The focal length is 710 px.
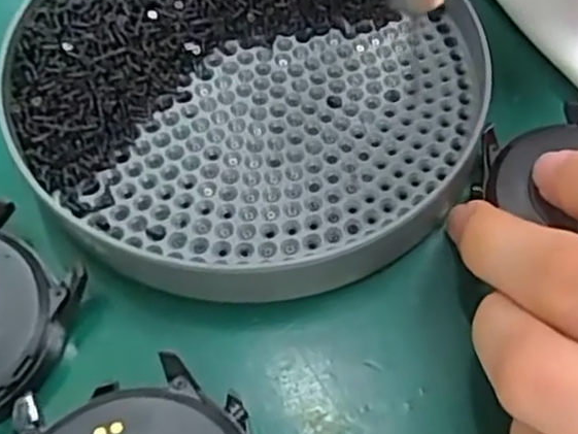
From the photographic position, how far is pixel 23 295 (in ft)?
0.533

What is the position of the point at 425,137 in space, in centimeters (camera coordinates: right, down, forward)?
(3.5, -2.0, 17.9)

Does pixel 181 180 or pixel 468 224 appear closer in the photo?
pixel 468 224

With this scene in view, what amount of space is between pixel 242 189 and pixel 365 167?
3.0 cm

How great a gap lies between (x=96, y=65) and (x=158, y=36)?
0.017 metres

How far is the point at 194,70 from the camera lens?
192mm

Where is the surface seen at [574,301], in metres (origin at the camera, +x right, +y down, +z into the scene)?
(0.049, 0.015, 0.117)

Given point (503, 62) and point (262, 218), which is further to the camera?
point (503, 62)

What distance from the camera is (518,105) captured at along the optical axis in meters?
0.191

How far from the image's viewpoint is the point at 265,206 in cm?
17.2

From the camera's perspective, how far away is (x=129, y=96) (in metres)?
0.186

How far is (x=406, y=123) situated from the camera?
18.1 cm

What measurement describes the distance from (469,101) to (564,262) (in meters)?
0.072

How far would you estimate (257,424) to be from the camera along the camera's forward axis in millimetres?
164

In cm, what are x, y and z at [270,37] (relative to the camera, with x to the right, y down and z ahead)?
(-0.4, -4.8, 19.7)

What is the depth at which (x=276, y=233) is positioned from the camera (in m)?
0.168

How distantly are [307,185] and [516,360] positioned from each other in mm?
74

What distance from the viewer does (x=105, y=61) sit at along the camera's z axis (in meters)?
0.188

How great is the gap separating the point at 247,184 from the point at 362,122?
0.033m

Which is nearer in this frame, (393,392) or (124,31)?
(393,392)
